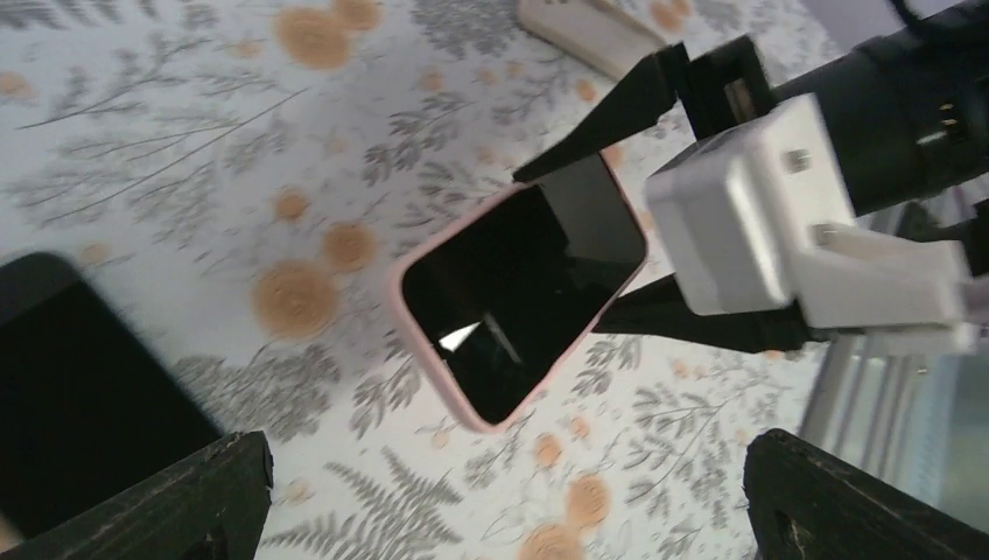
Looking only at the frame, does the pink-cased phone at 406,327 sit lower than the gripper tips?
no
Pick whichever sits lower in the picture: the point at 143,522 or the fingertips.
the point at 143,522
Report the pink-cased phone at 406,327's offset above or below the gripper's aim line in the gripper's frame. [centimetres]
2.1 down
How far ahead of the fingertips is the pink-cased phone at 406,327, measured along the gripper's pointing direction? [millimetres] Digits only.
84
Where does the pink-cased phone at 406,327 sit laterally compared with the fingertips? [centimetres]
3.5 to the left
